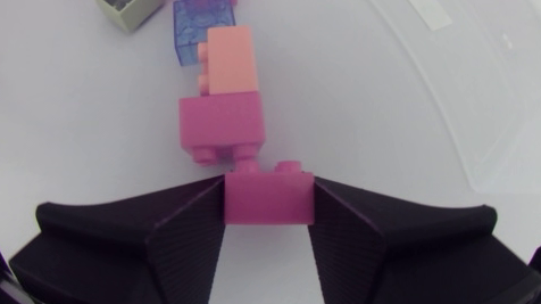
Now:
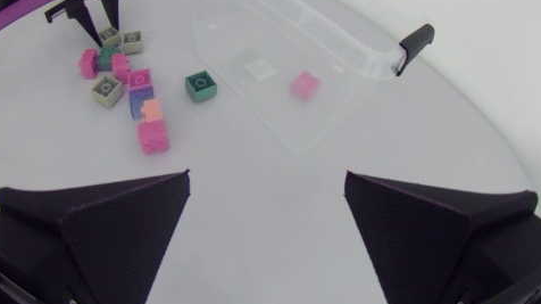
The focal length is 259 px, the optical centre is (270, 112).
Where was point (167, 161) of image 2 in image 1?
hidden
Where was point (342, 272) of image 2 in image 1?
out of view
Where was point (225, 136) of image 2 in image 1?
[380, 136]
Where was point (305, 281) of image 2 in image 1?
out of view
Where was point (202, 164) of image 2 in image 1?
hidden
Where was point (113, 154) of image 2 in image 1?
[123, 146]
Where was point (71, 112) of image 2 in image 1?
[60, 37]
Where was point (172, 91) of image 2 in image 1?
[273, 10]
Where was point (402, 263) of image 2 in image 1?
on the gripper
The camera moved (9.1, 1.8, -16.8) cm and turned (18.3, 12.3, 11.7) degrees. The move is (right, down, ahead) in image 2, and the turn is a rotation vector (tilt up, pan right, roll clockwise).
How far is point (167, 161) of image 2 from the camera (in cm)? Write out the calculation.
Match in image 1: hidden, so can't triangulate
Depth ≈ 26.5 cm
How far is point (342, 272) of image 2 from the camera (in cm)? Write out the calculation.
Match in image 1: out of view, so can't triangulate
Depth ≈ 22.6 cm
